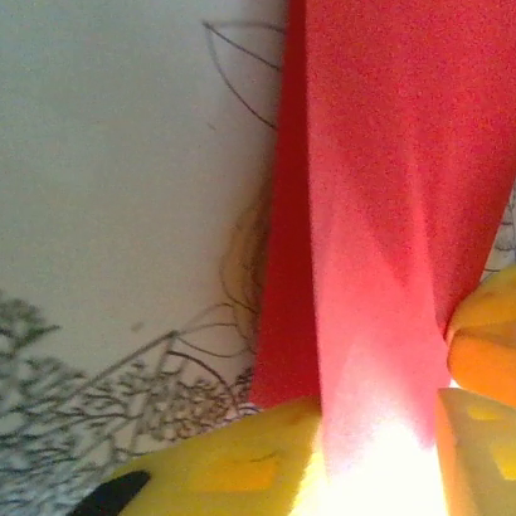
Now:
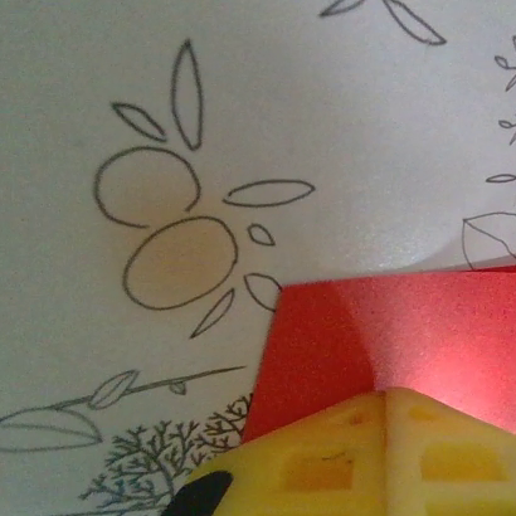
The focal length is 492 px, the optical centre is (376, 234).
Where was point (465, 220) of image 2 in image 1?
[206, 25]
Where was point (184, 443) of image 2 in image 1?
moved
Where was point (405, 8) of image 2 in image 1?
out of view
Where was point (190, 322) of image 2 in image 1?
moved
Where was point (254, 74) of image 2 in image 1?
out of view
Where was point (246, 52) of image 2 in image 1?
out of view
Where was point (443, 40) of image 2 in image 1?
out of view
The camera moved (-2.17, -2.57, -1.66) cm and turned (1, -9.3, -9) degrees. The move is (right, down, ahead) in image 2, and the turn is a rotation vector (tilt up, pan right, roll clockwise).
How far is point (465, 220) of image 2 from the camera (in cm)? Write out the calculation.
In image 1: (206, 25)
Lens distortion: small
With the camera's turn undone = (206, 25) rotated by (-1, 9.3, 9) degrees = (324, 25)
Disparity in y = 25 - 220 = -195 px
Pixels from centre = 25 - 234 = -209 px
Depth = (focal length × move down - pixels from centre × move ahead) / disparity = (492 × (-2.57) - (-209) × (-1.66)) / (-195) = (-1264.44 - 346.94) / (-195) = -1611.38 / (-195) = 8.3 cm
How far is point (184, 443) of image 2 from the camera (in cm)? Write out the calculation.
In image 1: it moved, so can't triangulate
Estimated depth ≈ 6.8 cm
